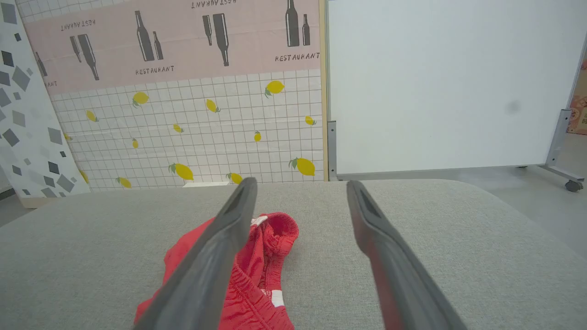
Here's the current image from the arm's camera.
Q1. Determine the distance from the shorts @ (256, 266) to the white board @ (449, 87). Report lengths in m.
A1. About 1.132 m, straight-line.

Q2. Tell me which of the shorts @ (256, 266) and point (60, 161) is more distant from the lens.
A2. Point (60, 161).

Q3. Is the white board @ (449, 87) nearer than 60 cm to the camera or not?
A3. no

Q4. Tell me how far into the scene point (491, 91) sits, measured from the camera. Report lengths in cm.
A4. I'd estimate 97.6 cm.

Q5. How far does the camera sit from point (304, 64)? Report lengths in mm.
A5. I'd estimate 877 mm.

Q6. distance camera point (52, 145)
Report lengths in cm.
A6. About 109.4 cm.

